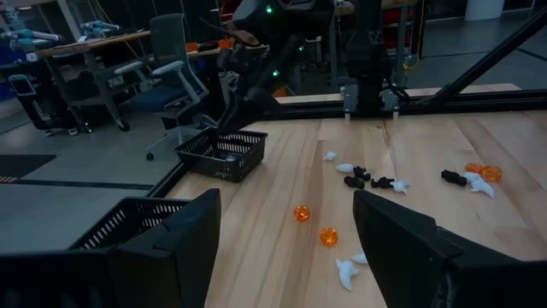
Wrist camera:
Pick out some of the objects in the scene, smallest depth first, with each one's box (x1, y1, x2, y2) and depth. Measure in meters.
- white plastic piece: [336, 258, 360, 291]; 0.300 m
- orange faceted ball: [320, 227, 338, 246]; 0.347 m
- wooden desk: [168, 111, 547, 308]; 0.380 m
- white plastic piece: [471, 179, 495, 198]; 0.384 m
- orange faceted ball: [294, 206, 310, 222]; 0.388 m
- white plastic piece: [462, 172, 483, 183]; 0.399 m
- orange faceted ball: [482, 165, 503, 182]; 0.399 m
- black plastic piece: [441, 170, 467, 187]; 0.407 m
- white plastic piece: [390, 181, 409, 194]; 0.409 m
- orange faceted ball: [465, 163, 484, 175]; 0.420 m
- black plastic piece: [344, 176, 365, 189]; 0.433 m
- black plastic piece: [354, 166, 371, 181]; 0.452 m
- white plastic piece: [336, 163, 354, 173]; 0.479 m
- black plastic basket: [174, 127, 268, 182]; 0.572 m
- office chair: [118, 14, 217, 161]; 2.329 m
- wooden desk: [36, 31, 150, 58]; 3.109 m

